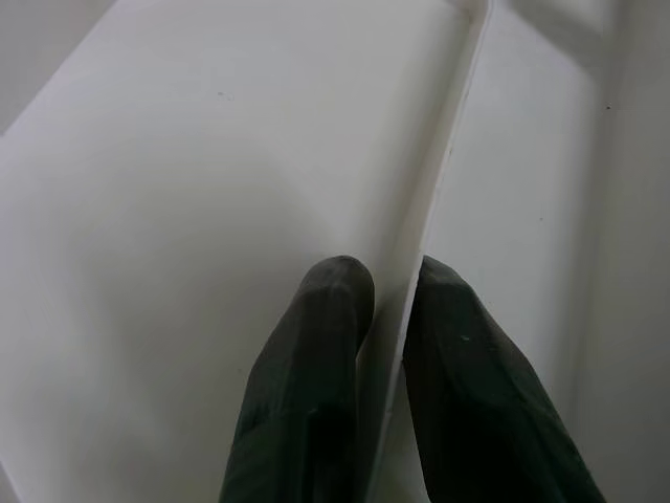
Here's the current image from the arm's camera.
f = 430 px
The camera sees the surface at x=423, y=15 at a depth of 15.2 cm.
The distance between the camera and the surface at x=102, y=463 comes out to 9.2 cm.
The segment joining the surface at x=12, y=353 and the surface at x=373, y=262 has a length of 9.0 cm.
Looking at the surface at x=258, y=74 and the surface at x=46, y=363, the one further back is the surface at x=258, y=74.
